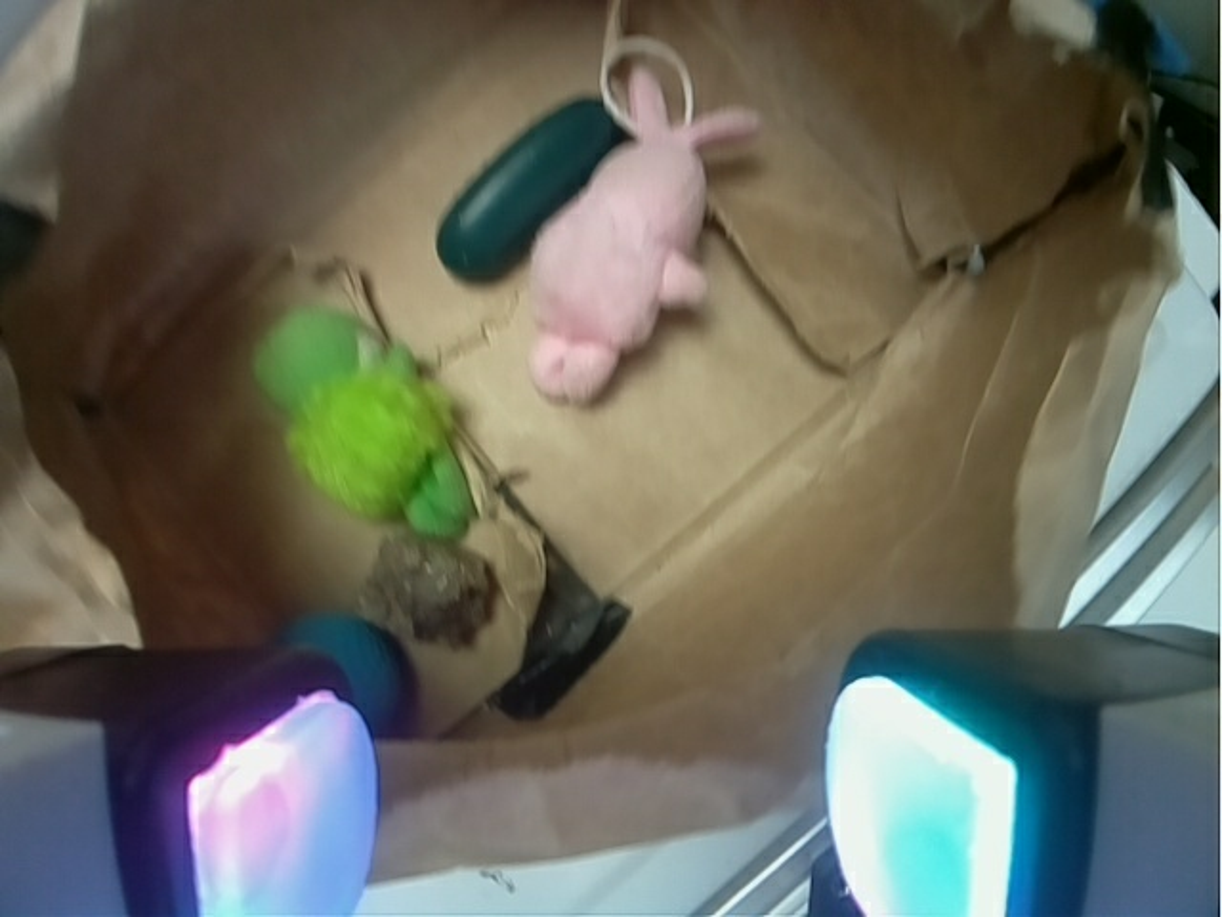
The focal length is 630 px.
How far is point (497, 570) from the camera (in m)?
0.194
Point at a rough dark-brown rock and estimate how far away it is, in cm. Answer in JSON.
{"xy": [432, 583], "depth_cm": 17.5}
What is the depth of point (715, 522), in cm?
20.4
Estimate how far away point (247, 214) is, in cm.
20.0
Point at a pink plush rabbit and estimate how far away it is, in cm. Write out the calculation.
Position in the image: (615, 249)
Edge pixels: (565, 400), (681, 124)
Size in pixels = √((681 − 565)² + (400 − 124)²) = 299 px
True size ≈ 8.8 cm
Distance from the camera = focal length × true size ÷ size in pixels = 630 × 8.8 ÷ 299 = 18.5 cm
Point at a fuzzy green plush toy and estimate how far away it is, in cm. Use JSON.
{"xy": [367, 432], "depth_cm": 16.8}
